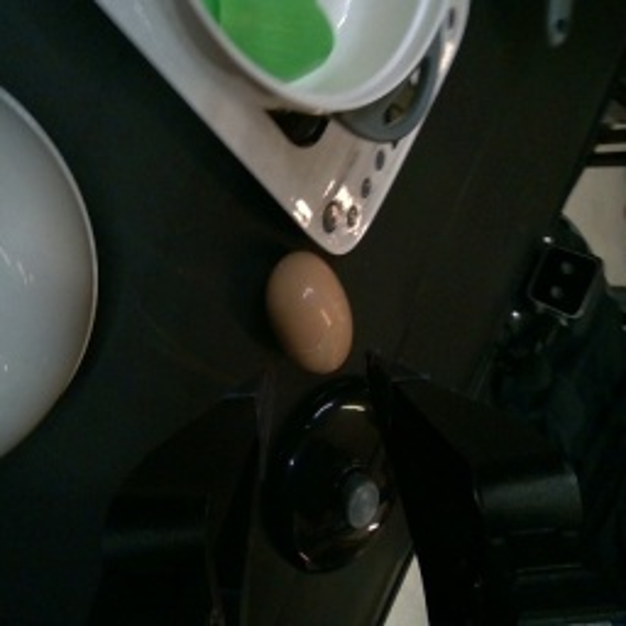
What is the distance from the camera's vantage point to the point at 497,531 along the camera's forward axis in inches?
2.79

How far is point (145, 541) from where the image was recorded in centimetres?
6.9

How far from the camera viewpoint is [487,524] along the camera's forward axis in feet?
0.232

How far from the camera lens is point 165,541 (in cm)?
6.9

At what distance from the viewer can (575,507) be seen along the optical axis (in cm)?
7.2

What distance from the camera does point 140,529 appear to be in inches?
2.72

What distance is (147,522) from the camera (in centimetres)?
6.9
